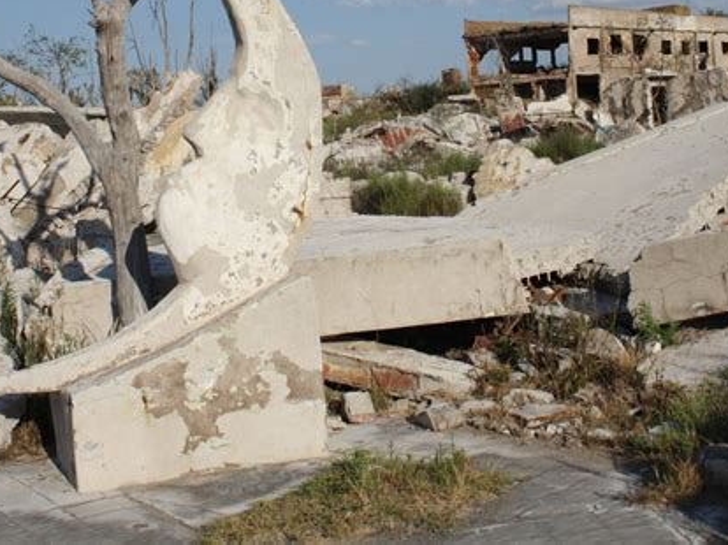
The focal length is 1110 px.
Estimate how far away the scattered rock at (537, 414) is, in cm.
564.8
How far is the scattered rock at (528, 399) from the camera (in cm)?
595.7
